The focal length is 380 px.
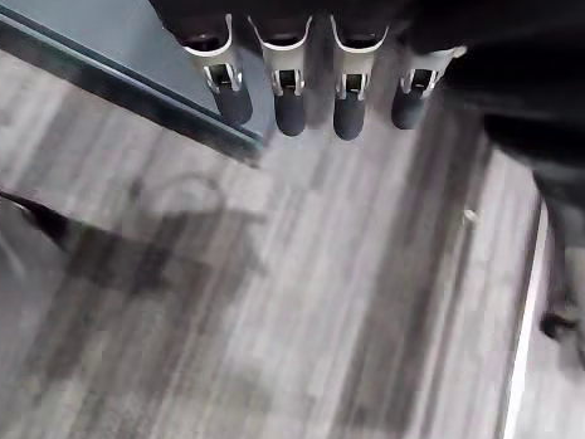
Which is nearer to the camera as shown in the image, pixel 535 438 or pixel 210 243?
pixel 210 243

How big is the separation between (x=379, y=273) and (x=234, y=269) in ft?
0.862

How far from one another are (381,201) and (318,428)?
0.401 m

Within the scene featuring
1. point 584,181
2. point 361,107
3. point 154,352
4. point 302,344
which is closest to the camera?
point 584,181

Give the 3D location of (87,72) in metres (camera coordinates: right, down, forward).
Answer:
(-0.269, -0.195, 0.545)

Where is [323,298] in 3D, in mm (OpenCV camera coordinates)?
(55, 134, 646)

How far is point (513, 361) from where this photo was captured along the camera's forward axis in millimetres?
625

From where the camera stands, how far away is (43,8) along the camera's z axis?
1.433 ft

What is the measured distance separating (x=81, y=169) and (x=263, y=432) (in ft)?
1.492

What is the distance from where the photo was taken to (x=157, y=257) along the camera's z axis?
562 millimetres

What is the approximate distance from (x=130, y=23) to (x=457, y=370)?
30.87 inches

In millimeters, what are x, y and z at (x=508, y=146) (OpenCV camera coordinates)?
(50, -17, 84)

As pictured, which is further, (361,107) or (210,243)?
(210,243)

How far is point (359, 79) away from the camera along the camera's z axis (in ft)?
0.447

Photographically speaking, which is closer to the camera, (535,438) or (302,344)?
(302,344)

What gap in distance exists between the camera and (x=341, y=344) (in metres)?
0.649

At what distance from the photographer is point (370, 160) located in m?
0.702

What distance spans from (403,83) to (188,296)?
0.503 meters

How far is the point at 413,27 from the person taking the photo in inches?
3.00

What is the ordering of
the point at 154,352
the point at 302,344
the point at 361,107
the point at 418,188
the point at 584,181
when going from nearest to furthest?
the point at 584,181, the point at 361,107, the point at 154,352, the point at 302,344, the point at 418,188

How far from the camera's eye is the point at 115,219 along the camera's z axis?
21.51 inches

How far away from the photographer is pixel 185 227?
0.578m

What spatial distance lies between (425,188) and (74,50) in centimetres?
59.4
